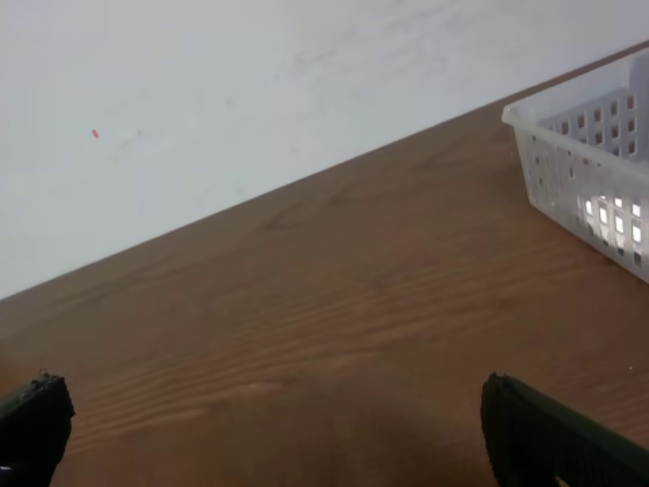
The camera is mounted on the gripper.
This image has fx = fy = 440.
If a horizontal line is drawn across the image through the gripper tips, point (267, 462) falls below it.
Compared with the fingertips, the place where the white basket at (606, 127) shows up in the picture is higher.
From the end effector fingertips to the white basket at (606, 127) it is 40.0 centimeters.
